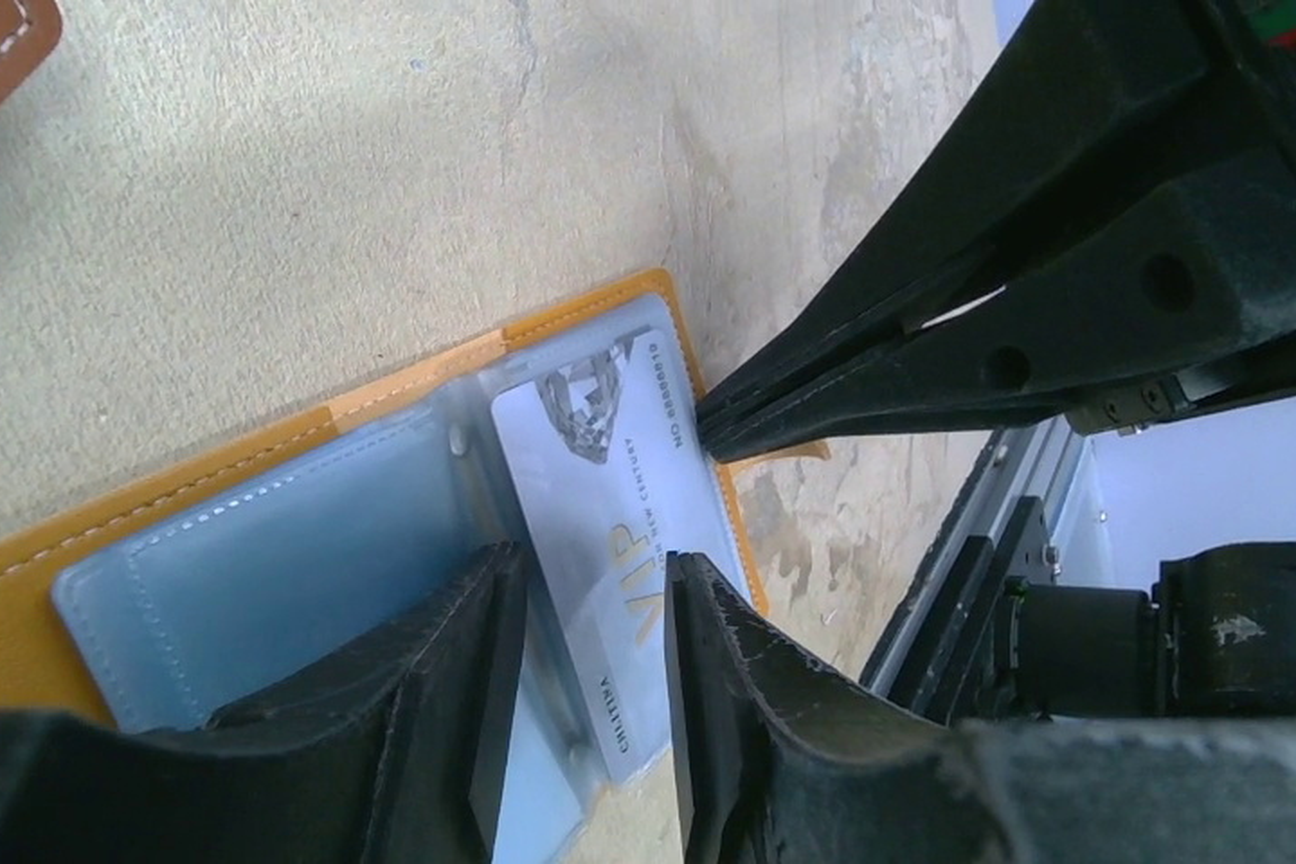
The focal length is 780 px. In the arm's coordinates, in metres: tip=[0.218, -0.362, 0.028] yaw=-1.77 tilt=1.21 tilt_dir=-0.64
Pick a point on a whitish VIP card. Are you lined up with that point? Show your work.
Whitish VIP card: pixel (618, 490)
Where the gripper would land, going straight down: (552, 563)
Error right in the picture ≈ 0.017 m
Error up in the picture ≈ 0.016 m
Picture right, in the arm's axes = (cos(yaw), sin(yaw)) = (cos(-1.77), sin(-1.77)) = (-0.198, -0.980)
Picture up, in the arm's axes = (-sin(yaw), cos(yaw)) = (0.980, -0.198)
Move = error right * picture right + error up * picture up = 0.017 * (-0.198, -0.980) + 0.016 * (0.980, -0.198) = (0.012, -0.020) m
New position = tip + move = (0.218, -0.362) + (0.012, -0.020) = (0.230, -0.382) m
Length of the move = sqrt(0.012^2 + (-0.020)^2) = 0.023 m
Lined up (within 0.02 m)? 0.023 >= 0.02, so no
